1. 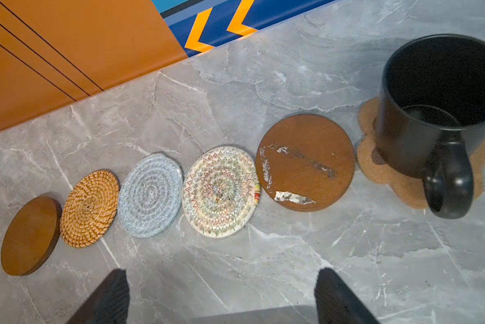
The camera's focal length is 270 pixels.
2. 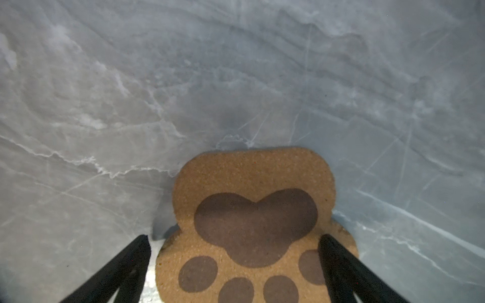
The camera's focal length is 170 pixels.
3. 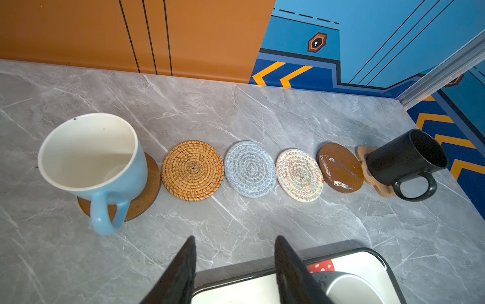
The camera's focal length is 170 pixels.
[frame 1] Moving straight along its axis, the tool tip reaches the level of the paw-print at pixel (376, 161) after 6.9 in.
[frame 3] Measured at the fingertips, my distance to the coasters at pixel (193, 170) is 8.6 in.
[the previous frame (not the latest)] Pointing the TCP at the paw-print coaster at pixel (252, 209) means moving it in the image up.
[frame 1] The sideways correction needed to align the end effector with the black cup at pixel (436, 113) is 8.5 in right.
